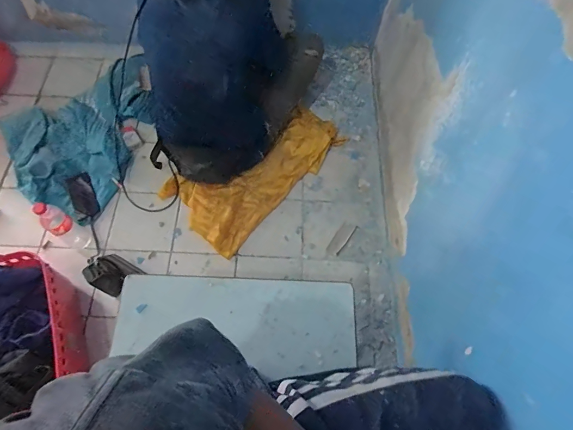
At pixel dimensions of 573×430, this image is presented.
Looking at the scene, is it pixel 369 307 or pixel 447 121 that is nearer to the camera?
pixel 447 121

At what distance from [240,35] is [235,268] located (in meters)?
0.688

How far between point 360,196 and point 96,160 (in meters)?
0.896

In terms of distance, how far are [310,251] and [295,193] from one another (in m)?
0.219

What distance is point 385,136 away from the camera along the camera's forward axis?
1.181 meters

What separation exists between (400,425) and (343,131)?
99.7cm

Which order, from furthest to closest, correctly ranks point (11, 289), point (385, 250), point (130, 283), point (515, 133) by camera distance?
point (385, 250), point (11, 289), point (130, 283), point (515, 133)

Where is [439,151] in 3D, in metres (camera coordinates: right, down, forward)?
(0.339, -0.141, 0.805)

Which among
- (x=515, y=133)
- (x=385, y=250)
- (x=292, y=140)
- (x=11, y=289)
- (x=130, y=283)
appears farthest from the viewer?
(x=292, y=140)

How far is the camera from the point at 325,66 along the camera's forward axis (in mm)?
1437

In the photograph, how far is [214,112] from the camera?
1.154 m

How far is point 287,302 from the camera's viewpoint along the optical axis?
686 mm

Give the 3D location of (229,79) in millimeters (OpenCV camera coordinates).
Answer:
(-178, -427, 1126)

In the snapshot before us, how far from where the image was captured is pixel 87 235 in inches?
43.85

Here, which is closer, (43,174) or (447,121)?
(447,121)

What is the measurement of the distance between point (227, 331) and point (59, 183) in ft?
2.857

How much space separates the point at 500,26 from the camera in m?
0.611

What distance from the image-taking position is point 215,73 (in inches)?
43.67

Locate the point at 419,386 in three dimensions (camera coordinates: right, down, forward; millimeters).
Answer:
(197, 254, 536)

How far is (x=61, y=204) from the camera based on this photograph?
1131 mm

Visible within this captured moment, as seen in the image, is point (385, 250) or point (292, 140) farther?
point (292, 140)

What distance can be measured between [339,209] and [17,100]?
133.3 centimetres

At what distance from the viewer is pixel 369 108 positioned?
4.327 feet
